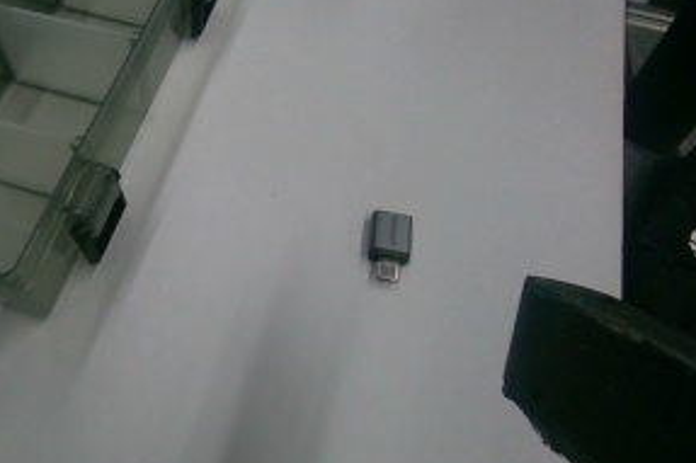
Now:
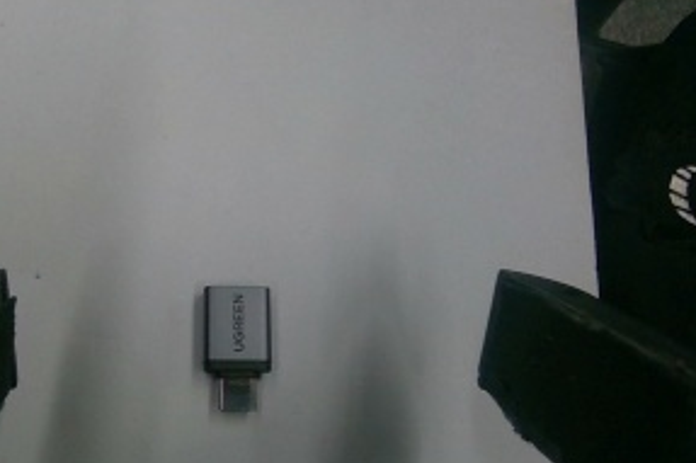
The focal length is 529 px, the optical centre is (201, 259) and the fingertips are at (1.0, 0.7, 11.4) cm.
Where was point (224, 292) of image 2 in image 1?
[386, 214]
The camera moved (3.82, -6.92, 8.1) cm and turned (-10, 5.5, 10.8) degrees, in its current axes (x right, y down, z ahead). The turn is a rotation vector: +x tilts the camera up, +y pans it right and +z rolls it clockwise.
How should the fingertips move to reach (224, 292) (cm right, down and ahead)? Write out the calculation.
In image 1: (386, 214)
Lens distortion: small
Without the rotation = (386, 214) rotated by (10, -5.5, -10.8) degrees = (316, 92)
Parallax in y = 92 - 292 = -200 px
Pixels from centre = 92 - 259 = -167 px
Depth = (focal length × move down - pixels from centre × move ahead) / parallax = (529 × (-6.92) - (-167) × 8.1) / (-200) = (-3660.68 - (-1352.7)) / (-200) = -2307.98 / (-200) = 11.5 cm
Right of the camera = (x - centre x) × depth / focal length = (224 - 201) × 11.5 / 529 = 0.5 cm
Down from the camera = (y - centre y) × depth / focal length = (292 - 259) × 11.5 / 529 = 0.7 cm
Offset = (right, down, depth) - fingertips = (0.5, 0.7, 11.5) - (1.0, 0.7, 11.4) = (-0.5, 0.0, 0.1) cm
Between the fingers? yes
